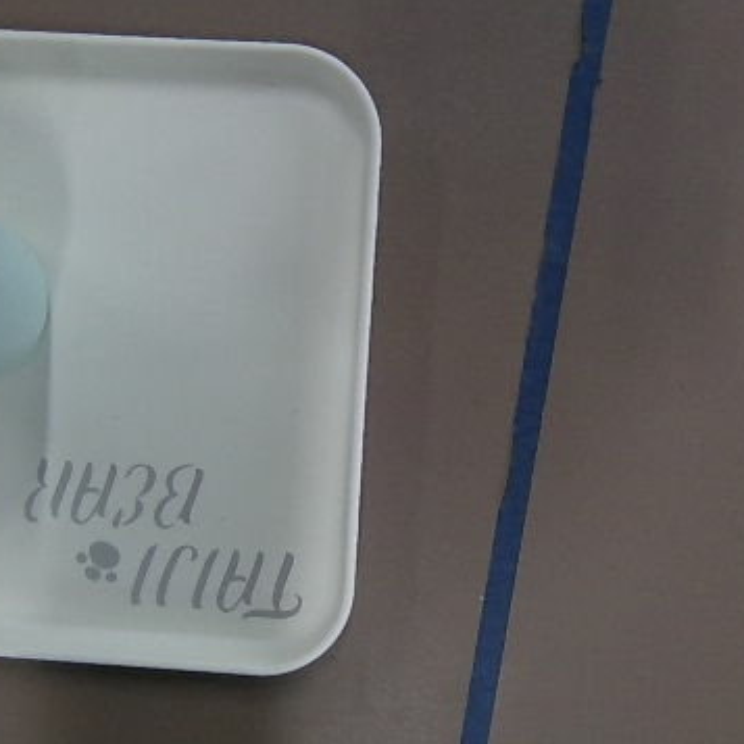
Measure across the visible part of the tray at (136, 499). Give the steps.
Physical size ≈ 22.5 cm
Edges: (15, 654), (44, 34)
Size in pixels = √((44 − 15)² + (654 − 34)²) = 621 px
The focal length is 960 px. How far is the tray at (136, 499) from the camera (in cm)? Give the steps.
Distance from the camera = focal length × physical size ÷ size in pixels = 960 × 22.5 ÷ 621 = 34.8 cm
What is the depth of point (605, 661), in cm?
35.6
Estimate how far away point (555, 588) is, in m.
0.355
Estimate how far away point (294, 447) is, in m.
0.353
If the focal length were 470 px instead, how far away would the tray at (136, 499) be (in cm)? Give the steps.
Distance from the camera = focal length × physical size ÷ size in pixels = 470 × 22.5 ÷ 621 = 17.0 cm
